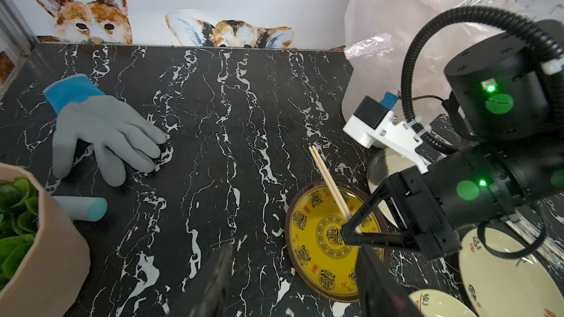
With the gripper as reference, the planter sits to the left.
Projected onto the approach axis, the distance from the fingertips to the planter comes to 0.062 m.
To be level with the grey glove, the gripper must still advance 0.245 m.
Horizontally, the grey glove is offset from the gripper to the left.
